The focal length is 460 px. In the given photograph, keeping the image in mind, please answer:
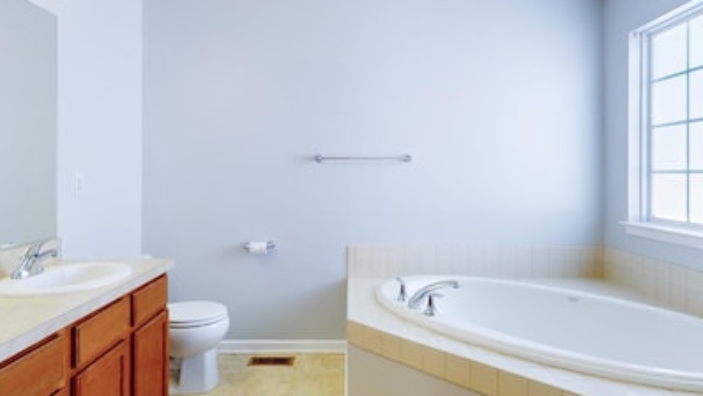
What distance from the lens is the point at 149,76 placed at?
306 centimetres

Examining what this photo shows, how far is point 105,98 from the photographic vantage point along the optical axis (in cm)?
262

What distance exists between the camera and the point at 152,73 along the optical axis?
3.06m

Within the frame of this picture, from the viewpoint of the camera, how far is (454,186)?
3031 mm

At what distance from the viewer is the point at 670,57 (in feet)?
8.13

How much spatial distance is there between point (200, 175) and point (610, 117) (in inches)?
106

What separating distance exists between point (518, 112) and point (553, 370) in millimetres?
1844

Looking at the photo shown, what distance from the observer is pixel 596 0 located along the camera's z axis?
9.45 feet

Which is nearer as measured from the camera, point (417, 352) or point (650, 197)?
point (417, 352)

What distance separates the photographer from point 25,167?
2.00 metres

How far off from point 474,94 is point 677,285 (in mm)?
1585

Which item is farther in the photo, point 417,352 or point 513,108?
point 513,108

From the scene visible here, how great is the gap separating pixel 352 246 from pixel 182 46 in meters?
1.72

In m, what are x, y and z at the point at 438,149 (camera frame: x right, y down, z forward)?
(0.59, -0.33, 3.02)

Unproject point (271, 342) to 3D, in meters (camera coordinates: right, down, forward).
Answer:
(-0.52, 0.95, 3.13)

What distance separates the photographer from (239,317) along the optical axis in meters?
3.13

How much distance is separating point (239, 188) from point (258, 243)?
384 millimetres

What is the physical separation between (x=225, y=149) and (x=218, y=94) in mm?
364

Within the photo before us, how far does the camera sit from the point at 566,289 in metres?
2.68

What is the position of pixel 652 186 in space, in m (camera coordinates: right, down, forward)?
(1.81, -0.07, 2.65)
